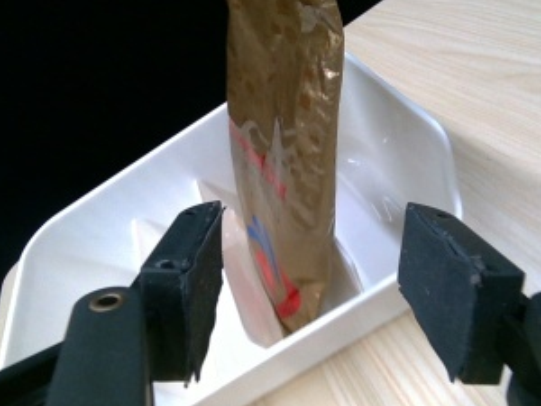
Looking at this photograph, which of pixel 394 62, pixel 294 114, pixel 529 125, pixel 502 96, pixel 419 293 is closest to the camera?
pixel 419 293

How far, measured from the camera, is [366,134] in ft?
0.874

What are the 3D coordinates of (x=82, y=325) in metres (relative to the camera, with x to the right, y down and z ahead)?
(-0.030, 0.019, 0.062)

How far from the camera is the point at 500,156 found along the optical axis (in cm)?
24.4

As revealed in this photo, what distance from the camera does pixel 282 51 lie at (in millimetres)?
144

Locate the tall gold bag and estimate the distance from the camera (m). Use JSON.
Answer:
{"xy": [285, 157], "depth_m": 0.162}

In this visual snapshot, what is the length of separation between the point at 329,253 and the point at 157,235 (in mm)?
143

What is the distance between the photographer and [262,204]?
201 millimetres

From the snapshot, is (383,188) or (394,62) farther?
(394,62)

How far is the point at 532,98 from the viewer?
0.259 metres

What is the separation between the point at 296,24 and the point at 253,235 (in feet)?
0.407

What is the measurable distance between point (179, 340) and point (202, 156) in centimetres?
19.7

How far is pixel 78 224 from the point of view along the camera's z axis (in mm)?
262

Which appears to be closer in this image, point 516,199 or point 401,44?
point 516,199

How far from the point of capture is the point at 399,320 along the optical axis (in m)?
0.211

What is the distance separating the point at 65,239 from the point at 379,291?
20.7 cm

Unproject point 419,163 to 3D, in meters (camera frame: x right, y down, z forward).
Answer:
(0.078, -0.021, 0.204)

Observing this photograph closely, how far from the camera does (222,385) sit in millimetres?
177
